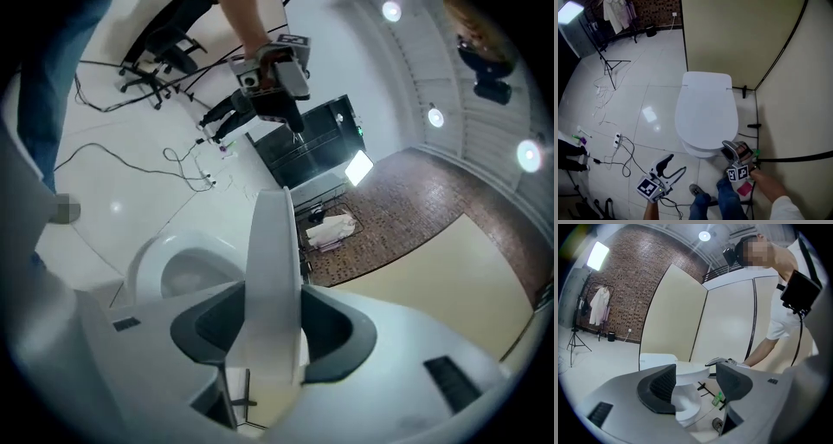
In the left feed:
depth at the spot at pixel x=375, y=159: 12ft
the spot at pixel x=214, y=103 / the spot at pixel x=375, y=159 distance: 16ft
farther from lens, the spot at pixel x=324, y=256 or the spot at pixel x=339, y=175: the spot at pixel x=339, y=175
